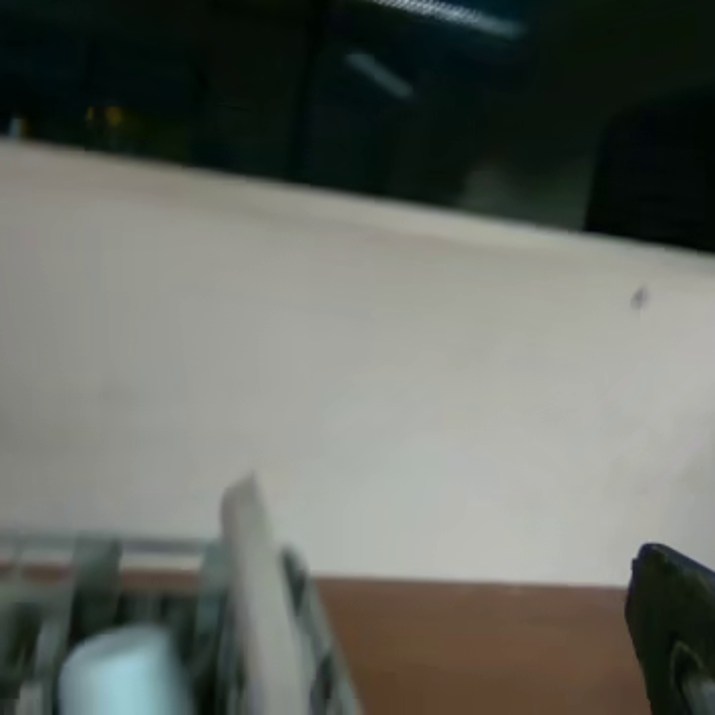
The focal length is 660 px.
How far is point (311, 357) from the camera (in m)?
0.640
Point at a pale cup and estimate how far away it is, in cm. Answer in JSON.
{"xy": [131, 675], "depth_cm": 31.8}
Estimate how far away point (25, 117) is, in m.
0.553
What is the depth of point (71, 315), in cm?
59.3
